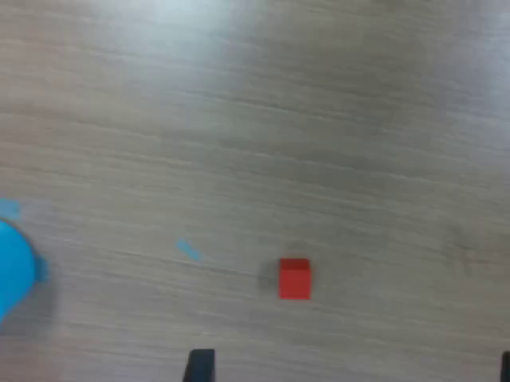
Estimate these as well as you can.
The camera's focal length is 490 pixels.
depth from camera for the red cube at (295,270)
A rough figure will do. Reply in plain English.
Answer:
About 38 cm from the camera.
